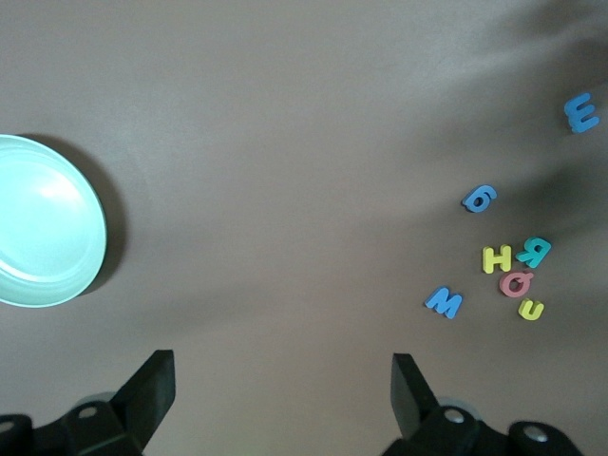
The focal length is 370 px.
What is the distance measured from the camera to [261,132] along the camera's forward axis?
40.3cm

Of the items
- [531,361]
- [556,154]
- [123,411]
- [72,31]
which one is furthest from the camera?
[531,361]

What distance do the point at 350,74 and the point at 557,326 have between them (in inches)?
15.66

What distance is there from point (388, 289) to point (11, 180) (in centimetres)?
45.5

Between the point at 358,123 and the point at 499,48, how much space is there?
0.532 feet

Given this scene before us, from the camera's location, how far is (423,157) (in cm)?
40.8

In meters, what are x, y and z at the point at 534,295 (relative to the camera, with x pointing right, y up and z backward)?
(0.279, -0.078, -0.448)

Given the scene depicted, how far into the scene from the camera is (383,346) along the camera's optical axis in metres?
0.47

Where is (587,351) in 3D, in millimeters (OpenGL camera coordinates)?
(358, -152, -466)

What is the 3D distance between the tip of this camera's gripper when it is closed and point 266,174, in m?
0.28

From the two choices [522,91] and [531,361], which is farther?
[531,361]

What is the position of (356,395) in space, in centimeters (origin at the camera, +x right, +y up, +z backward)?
(6.6, -21.7, -48.7)

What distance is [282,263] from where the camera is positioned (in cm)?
44.1

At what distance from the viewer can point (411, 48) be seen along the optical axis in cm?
38.0

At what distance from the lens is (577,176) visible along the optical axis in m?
0.41

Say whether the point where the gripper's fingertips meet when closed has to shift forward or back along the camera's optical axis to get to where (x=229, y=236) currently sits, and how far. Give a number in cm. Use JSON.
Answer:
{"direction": "forward", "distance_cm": 26.9}

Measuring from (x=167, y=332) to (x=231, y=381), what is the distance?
0.10 m

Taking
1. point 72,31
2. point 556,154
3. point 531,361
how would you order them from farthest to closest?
point 531,361 → point 556,154 → point 72,31

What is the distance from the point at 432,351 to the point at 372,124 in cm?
29.1

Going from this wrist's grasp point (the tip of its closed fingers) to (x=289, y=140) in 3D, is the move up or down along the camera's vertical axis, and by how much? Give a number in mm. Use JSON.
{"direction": "up", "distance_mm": 163}

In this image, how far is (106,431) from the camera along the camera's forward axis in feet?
0.31

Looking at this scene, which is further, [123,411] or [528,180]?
[528,180]

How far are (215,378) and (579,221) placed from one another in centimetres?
48.7

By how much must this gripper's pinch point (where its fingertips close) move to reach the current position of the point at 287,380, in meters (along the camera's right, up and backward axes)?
(-0.015, -0.133, -0.318)

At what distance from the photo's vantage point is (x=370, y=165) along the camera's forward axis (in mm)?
411

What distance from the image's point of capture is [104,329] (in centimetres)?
46.7
